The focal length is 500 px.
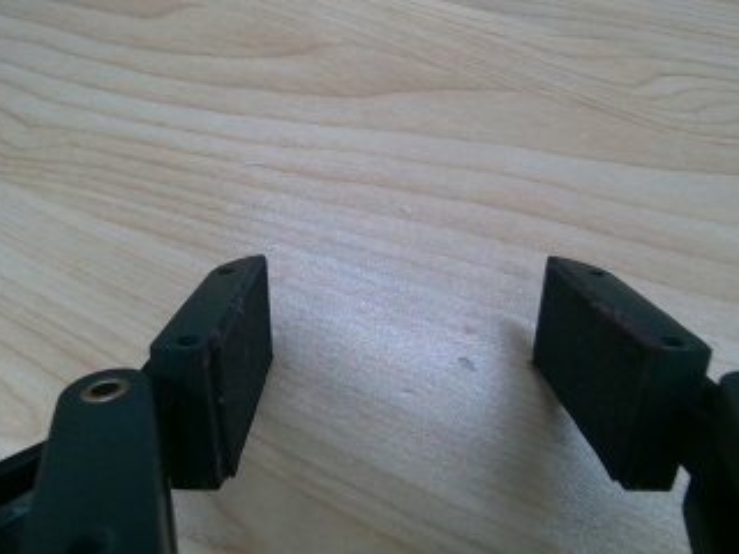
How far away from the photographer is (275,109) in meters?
0.14

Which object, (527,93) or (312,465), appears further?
(527,93)

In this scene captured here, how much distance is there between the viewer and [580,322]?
8.0cm

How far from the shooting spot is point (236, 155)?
0.439ft

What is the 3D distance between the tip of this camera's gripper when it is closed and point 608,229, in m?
0.06

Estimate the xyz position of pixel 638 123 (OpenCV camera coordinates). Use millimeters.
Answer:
(75, -43, 141)

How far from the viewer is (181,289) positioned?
0.11m

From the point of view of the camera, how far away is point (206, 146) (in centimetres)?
13.6

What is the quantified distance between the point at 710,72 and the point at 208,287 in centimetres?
16.0

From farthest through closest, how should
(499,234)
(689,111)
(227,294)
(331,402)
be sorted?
(689,111), (499,234), (331,402), (227,294)

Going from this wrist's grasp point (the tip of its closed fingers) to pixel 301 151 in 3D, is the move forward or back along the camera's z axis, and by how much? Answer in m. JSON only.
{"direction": "forward", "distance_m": 0.022}

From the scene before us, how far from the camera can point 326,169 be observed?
132mm

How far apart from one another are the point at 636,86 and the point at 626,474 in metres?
0.12

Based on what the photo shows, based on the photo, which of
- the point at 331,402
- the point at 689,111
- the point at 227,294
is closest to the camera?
the point at 227,294

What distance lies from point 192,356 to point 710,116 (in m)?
0.15

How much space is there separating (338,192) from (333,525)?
76 millimetres

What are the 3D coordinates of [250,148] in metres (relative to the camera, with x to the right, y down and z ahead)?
(-0.032, -0.035, 0.135)

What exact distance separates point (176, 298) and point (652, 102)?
0.461 ft

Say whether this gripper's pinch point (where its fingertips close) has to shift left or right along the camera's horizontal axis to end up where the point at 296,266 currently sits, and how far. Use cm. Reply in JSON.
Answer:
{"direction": "left", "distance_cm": 2.5}

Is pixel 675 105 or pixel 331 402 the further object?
pixel 675 105

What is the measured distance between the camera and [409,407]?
101 mm

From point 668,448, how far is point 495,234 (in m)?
0.06

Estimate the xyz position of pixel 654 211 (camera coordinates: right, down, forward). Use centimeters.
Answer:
(7.1, -1.6, 12.6)

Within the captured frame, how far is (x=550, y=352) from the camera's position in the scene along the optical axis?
93 millimetres

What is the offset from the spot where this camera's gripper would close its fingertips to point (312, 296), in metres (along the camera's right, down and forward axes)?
(-0.020, -0.002, 0.001)

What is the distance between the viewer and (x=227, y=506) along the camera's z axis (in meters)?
0.09

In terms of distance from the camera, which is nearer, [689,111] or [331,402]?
[331,402]
